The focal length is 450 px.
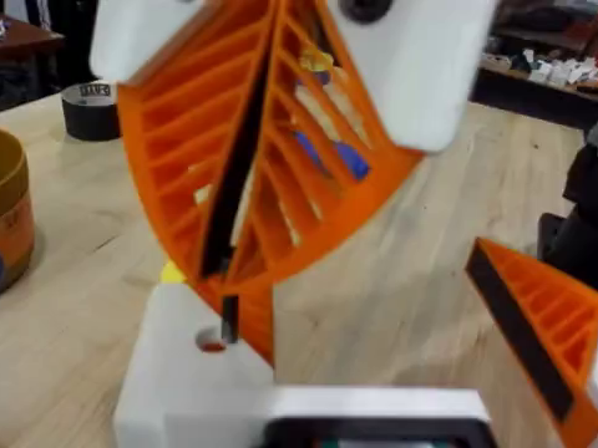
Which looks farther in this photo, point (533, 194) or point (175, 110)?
point (533, 194)

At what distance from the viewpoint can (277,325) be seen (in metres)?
0.380

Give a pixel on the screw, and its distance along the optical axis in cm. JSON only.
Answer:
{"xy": [231, 316], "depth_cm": 12.9}

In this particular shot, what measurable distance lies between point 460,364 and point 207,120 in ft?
1.042

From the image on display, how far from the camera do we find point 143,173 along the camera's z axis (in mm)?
141

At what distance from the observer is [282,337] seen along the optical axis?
1.192ft

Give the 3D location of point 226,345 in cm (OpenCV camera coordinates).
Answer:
(-2.1, 3.5, 13.0)

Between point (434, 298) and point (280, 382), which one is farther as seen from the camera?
point (434, 298)

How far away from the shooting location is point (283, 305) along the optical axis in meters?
0.393

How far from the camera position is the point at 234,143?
131mm

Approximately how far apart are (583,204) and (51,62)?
286.4 centimetres

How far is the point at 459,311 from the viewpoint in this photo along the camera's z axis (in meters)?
0.423

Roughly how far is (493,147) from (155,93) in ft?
2.350

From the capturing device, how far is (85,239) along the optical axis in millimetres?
421

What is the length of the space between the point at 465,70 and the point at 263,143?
0.053m

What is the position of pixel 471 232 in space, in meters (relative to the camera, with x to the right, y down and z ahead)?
(0.196, 0.009, 0.536)

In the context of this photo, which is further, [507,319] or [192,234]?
[507,319]

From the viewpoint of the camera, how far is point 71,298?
36.0 cm
